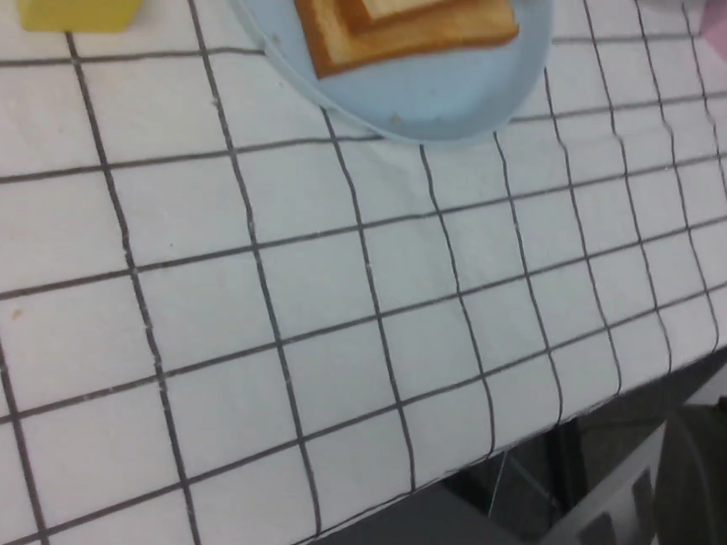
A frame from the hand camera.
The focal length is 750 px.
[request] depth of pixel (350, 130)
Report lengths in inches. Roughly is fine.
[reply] 13 in
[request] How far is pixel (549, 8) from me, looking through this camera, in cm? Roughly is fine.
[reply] 39 cm
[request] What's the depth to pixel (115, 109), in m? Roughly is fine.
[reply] 0.29 m
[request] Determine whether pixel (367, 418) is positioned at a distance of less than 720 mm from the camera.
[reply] yes
